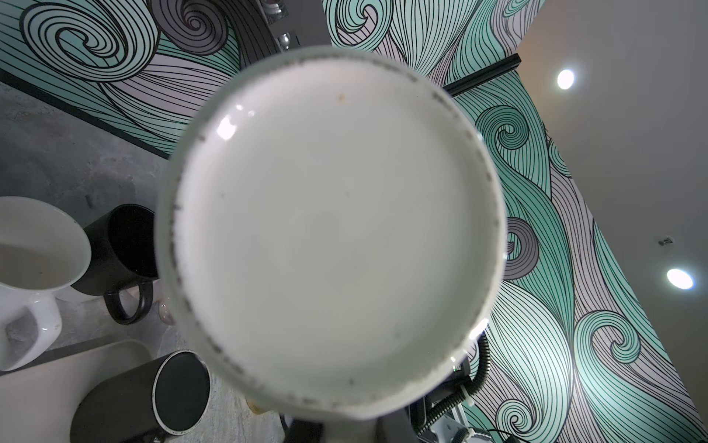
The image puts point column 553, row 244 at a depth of 69.0 cm.
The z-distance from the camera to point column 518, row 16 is 60.6 cm.
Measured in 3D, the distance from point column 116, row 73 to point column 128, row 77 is 1.5 cm.
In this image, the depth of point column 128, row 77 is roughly 40.4 cm.
